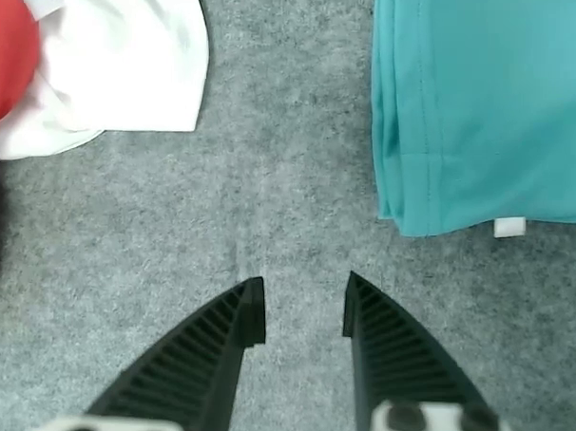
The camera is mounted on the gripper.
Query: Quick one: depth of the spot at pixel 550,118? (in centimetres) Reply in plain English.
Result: From the lens, the spot at pixel 550,118 is about 20.5 centimetres away.
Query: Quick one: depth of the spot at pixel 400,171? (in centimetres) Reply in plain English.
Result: From the lens, the spot at pixel 400,171 is about 20.9 centimetres away.
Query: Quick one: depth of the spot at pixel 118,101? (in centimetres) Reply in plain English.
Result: From the lens, the spot at pixel 118,101 is about 21.6 centimetres away.
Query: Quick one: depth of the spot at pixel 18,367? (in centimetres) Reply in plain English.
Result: From the lens, the spot at pixel 18,367 is about 24.8 centimetres away.
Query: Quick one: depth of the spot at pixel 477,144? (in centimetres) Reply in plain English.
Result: From the lens, the spot at pixel 477,144 is about 20.7 centimetres away.
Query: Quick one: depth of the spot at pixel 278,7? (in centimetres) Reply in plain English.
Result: From the lens, the spot at pixel 278,7 is about 21.8 centimetres away.
